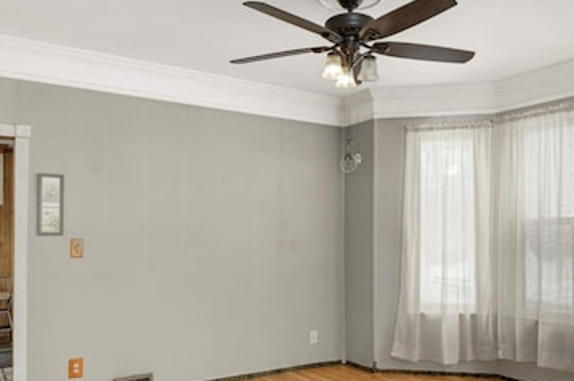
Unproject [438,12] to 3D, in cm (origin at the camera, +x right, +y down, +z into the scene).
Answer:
(66, -77, 237)

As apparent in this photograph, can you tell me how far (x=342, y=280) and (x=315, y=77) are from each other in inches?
81.4

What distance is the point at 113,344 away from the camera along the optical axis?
430cm

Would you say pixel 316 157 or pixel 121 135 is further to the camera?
pixel 316 157

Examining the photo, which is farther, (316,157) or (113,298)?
(316,157)

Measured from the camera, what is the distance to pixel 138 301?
14.5 ft

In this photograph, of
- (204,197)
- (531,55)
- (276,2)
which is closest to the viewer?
(276,2)

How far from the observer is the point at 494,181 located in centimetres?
478

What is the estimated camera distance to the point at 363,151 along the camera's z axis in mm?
5364

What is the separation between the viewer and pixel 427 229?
16.3 feet

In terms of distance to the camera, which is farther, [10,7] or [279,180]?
[279,180]

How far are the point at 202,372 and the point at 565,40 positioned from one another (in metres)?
3.88

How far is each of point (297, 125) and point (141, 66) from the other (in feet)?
5.16

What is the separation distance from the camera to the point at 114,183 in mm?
4405

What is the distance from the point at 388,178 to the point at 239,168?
1.42 metres

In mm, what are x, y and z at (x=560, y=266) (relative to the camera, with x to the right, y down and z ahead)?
(2213, 615, 4188)

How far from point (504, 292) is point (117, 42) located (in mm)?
3729

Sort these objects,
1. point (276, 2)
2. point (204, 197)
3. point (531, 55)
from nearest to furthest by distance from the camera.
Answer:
point (276, 2)
point (531, 55)
point (204, 197)

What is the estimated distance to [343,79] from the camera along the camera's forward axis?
2.96 meters

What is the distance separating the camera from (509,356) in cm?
452

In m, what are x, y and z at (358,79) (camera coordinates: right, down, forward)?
(0.40, -0.61, 3.04)

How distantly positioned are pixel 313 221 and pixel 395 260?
902 mm

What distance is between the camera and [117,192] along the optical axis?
14.5ft
